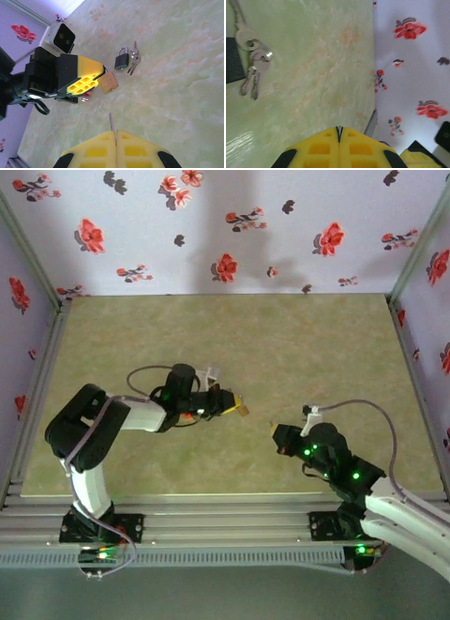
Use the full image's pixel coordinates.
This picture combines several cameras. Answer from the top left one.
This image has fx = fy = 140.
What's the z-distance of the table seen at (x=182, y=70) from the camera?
19.6cm
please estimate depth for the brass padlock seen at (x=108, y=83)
19.1cm
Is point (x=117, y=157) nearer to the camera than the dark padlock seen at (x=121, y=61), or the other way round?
Point (x=117, y=157)
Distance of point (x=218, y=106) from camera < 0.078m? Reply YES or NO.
NO
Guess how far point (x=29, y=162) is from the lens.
45.0cm
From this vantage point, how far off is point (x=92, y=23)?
48.4cm
